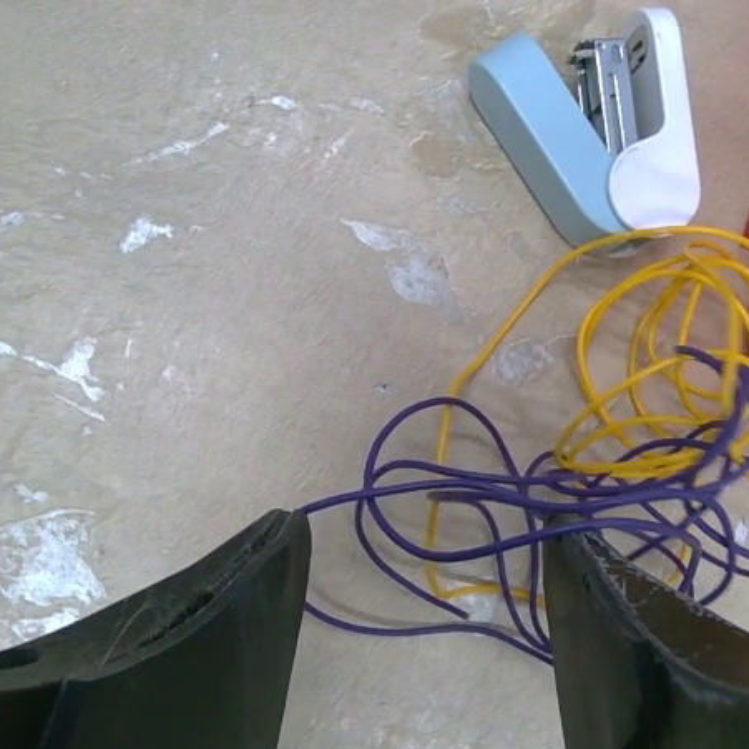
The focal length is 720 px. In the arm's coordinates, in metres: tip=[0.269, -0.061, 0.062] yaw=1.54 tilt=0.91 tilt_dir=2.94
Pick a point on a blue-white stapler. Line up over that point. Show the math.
Blue-white stapler: pixel (598, 150)
Going straight down, the gripper lands at: (392, 506)
Offset right in the picture ≈ 0.050 m
Offset up in the picture ≈ 0.094 m
Picture right, in the arm's axes = (cos(yaw), sin(yaw)) = (cos(1.54), sin(1.54)) = (0.031, 1.000)
Picture up, in the arm's axes = (-sin(yaw), cos(yaw)) = (-1.000, 0.031)
Move = offset right × picture right + offset up × picture up = 0.050 × (0.031, 1.000) + 0.094 × (-1.000, 0.031) = (-0.092, 0.053) m
Target = tip + move = (0.269, -0.061) + (-0.092, 0.053) = (0.177, -0.008) m
Length of the move = √((-0.092)² + 0.053²) = 0.106 m
Lined up to begin with (within 0.02 m)? 0.106 ≥ 0.02, so no
